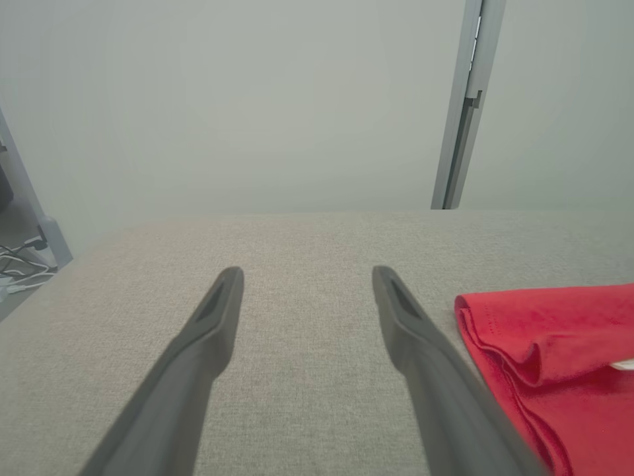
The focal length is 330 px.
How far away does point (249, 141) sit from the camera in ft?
2.251

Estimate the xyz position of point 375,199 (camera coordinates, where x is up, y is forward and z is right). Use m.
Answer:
(0.089, 0.755, 0.135)

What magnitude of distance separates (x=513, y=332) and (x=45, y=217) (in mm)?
992

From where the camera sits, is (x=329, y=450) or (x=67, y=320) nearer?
(x=329, y=450)

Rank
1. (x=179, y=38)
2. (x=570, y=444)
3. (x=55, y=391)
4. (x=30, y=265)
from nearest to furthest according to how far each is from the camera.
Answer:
1. (x=570, y=444)
2. (x=55, y=391)
3. (x=179, y=38)
4. (x=30, y=265)

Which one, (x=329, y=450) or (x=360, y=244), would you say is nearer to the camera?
(x=329, y=450)

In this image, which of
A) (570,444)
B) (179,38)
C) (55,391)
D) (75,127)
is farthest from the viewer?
(75,127)

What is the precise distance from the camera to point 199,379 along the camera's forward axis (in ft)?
0.226

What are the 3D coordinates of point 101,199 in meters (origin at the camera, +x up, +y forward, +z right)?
(0.093, 0.761, -0.518)

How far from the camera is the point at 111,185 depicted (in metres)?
0.740

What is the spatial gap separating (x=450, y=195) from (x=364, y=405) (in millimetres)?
666

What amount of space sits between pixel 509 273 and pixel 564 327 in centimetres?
8.4

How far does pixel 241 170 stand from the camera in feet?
2.358

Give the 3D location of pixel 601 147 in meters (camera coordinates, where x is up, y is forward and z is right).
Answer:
(0.198, 0.694, 0.625)

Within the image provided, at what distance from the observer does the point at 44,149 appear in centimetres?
68.8

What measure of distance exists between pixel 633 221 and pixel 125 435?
618mm

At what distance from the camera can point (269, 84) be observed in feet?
2.065

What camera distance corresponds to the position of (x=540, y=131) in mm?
680

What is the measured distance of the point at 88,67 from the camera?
0.603m

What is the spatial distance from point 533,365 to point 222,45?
0.669 m

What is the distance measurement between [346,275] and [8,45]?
787 millimetres

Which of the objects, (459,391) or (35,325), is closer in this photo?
(459,391)

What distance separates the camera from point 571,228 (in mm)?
412
